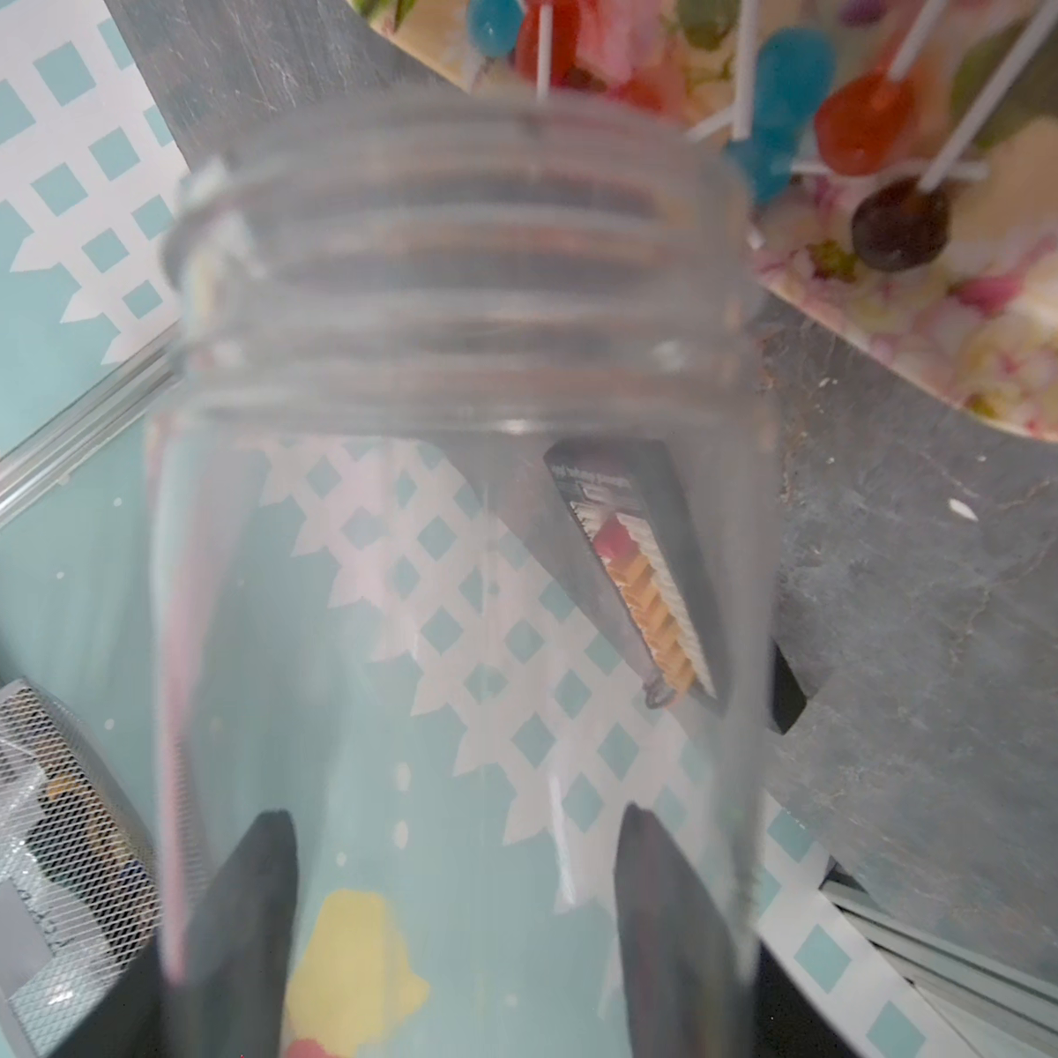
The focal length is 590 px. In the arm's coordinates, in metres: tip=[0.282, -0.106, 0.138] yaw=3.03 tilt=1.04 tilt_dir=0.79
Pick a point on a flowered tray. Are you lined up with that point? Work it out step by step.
Flowered tray: at (1032, 328)
Spot straight below the gripper: (898, 338)
Gap right in the image ≈ 0.013 m
Gap up in the image ≈ 0.022 m
Image right, in the arm's axes = (cos(yaw), sin(yaw)) = (cos(3.03), sin(3.03)) = (-0.994, 0.111)
Image up, in the arm's axes = (-sin(yaw), cos(yaw)) = (-0.111, -0.994)
Move = gap right × image right + gap up × image up = 0.013 × (-0.994, 0.111) + 0.022 × (-0.111, -0.994) = (-0.015, -0.020) m
New position = tip + move = (0.282, -0.106) + (-0.015, -0.020) = (0.267, -0.126) m
Distance to move = √((-0.015)² + (-0.020)²) = 0.025 m
Lined up (within 0.02 m)? 0.025 ≥ 0.02, so no
